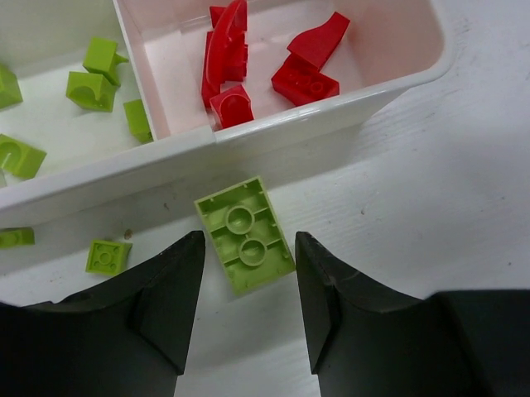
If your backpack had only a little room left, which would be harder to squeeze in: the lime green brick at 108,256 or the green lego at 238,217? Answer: the green lego
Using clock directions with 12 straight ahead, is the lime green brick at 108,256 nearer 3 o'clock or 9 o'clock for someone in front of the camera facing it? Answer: 3 o'clock
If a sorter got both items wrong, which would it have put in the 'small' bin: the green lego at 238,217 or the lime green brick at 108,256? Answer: the green lego
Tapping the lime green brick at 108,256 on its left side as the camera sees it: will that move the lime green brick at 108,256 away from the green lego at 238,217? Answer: no
